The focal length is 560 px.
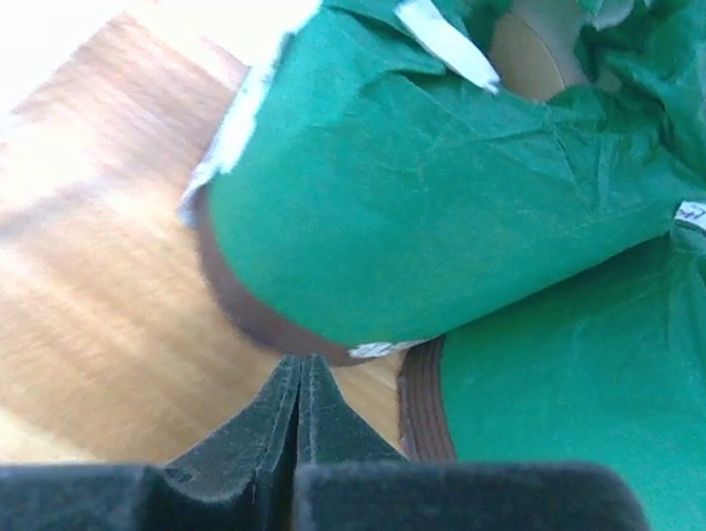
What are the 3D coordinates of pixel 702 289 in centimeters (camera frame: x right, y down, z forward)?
(8.8, 0.6, 14.4)

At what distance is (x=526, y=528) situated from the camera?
31 millimetres

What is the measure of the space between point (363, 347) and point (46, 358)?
0.332ft

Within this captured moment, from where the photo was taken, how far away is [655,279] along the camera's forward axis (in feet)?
0.505

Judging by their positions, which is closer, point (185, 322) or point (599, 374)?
point (599, 374)

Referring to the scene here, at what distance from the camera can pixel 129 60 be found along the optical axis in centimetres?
21.8

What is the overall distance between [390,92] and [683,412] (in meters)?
0.106

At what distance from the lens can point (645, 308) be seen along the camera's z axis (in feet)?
0.503

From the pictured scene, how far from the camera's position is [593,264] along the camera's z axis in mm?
157

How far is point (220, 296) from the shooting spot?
197 millimetres

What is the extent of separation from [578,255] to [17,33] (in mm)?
213

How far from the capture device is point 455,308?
17.1 centimetres

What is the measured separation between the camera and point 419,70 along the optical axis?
12.3 centimetres

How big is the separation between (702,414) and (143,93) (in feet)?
0.688

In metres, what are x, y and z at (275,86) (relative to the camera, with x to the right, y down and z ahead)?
(-0.020, -0.044, 0.141)

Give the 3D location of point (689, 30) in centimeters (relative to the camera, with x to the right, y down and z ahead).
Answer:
(8.5, -5.9, 14.9)

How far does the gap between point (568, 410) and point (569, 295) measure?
35 millimetres

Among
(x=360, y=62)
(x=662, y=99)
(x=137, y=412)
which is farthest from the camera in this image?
(x=137, y=412)

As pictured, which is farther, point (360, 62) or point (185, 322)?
point (185, 322)

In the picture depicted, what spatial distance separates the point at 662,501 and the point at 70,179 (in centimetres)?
20.5

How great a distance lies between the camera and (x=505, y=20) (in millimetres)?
163

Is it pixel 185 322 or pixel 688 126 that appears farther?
pixel 185 322

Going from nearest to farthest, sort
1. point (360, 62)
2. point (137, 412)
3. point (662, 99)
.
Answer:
point (360, 62) → point (662, 99) → point (137, 412)
